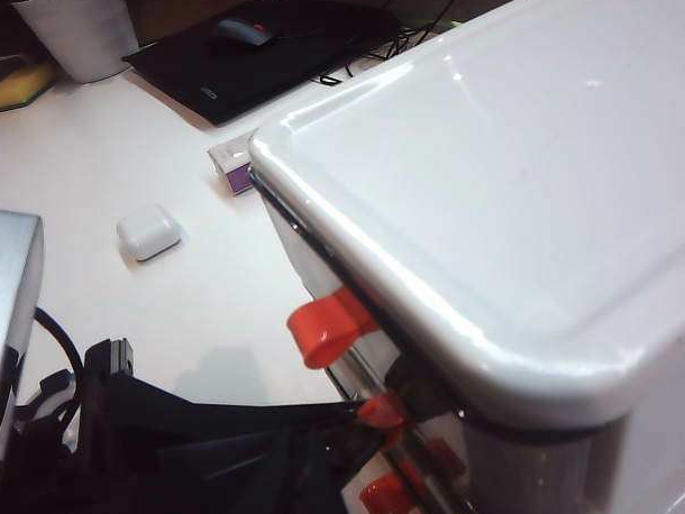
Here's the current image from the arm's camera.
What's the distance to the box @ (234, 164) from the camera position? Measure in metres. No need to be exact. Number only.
0.44
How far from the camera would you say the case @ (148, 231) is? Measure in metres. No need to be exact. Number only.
0.40
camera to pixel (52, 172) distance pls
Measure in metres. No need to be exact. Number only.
0.59
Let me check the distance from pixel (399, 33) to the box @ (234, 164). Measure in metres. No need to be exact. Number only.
0.33
